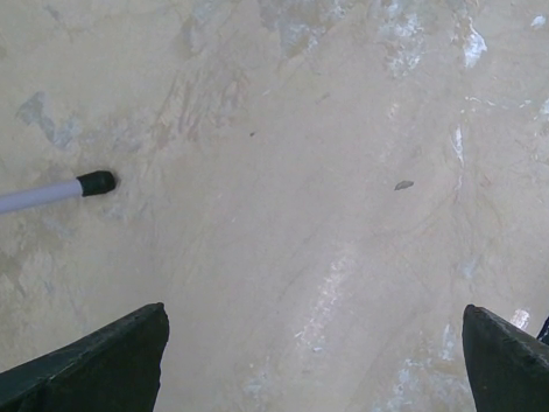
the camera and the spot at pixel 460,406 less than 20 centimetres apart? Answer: No
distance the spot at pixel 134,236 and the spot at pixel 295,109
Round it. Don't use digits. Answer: Seventeen centimetres
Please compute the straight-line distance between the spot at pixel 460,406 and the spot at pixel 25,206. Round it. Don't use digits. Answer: Thirty-seven centimetres
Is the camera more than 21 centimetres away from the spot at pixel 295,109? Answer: Yes
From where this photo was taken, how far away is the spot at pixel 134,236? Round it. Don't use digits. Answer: Forty-four centimetres
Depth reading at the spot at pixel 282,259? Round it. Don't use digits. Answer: Forty centimetres
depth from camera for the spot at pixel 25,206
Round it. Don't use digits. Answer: Forty centimetres
